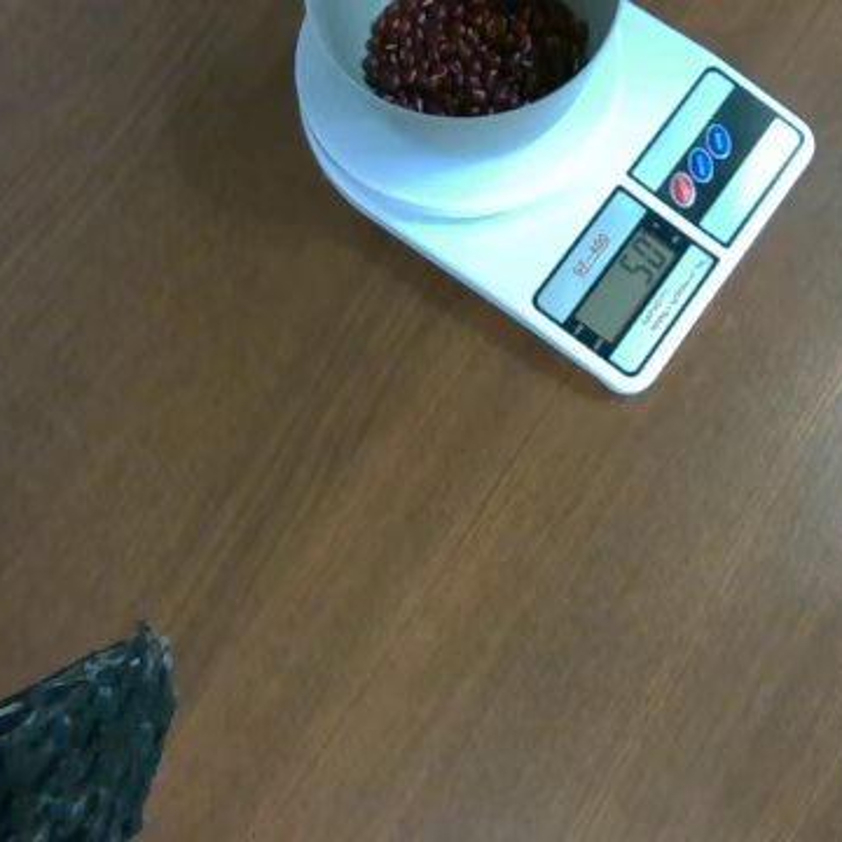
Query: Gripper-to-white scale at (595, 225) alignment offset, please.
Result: 2.5 cm to the right, 0.3 cm up
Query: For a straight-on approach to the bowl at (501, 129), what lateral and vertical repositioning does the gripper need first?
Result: 1.3 cm to the left, 4.5 cm up
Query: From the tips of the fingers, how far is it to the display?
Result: 25.5 cm
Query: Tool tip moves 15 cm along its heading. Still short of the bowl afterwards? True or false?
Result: true
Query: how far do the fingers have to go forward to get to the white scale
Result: 26.4 cm
